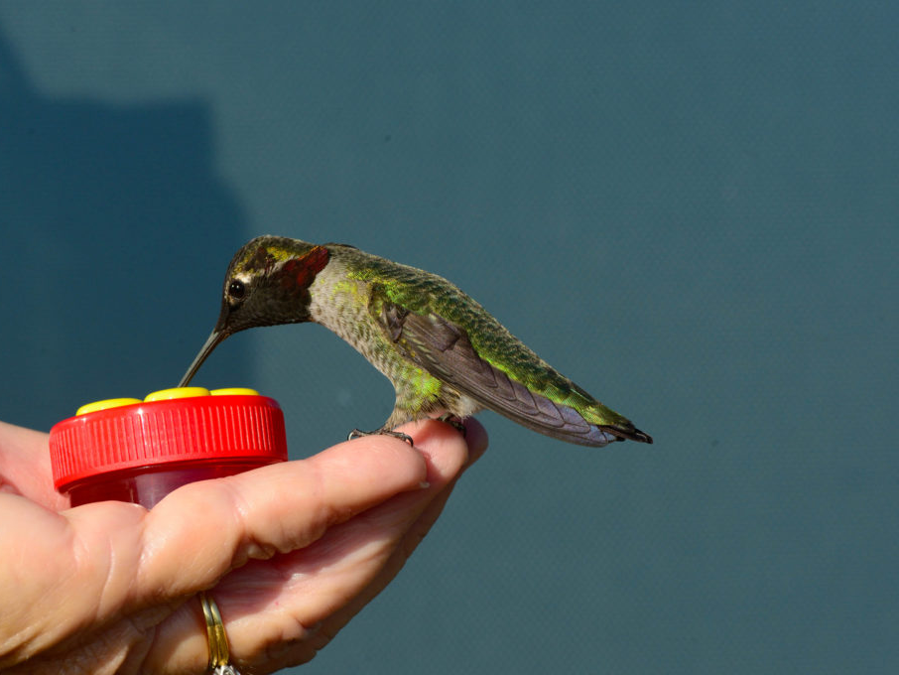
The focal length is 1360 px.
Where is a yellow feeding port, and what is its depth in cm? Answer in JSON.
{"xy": [105, 405], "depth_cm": 24.7}
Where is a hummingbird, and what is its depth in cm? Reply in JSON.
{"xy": [407, 337], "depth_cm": 28.9}
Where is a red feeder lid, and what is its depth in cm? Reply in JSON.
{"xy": [169, 432], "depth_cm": 23.9}
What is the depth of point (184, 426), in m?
0.24
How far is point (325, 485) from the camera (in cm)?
22.8
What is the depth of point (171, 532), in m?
0.22
